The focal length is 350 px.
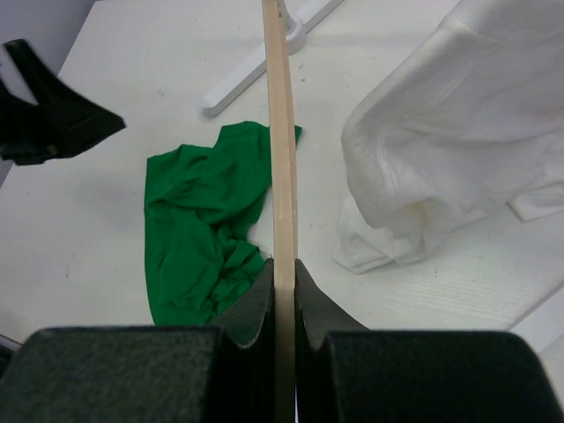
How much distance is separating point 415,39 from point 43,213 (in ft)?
2.22

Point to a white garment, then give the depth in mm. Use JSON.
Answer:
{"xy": [458, 132], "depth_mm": 229}

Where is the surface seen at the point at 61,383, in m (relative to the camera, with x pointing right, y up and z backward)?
(-0.021, -0.015, -0.031)

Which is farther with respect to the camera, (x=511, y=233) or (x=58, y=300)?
(x=58, y=300)

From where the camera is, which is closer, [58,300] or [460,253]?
[460,253]

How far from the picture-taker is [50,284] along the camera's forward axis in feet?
1.81

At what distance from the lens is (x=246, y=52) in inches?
23.03

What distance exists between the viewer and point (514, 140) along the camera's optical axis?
30.0 cm

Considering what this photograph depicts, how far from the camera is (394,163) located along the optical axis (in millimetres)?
228

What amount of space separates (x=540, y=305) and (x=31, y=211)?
2.538 feet

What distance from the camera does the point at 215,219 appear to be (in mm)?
427

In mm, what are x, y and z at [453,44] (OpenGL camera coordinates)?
(75, 79, -156)

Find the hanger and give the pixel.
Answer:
(282, 132)

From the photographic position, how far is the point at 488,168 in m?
0.33

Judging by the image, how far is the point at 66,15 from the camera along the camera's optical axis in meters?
0.78

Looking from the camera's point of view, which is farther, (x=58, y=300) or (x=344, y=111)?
(x=58, y=300)

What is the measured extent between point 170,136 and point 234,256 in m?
0.27

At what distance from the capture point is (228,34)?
613mm

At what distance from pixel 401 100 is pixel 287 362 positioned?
0.474 feet
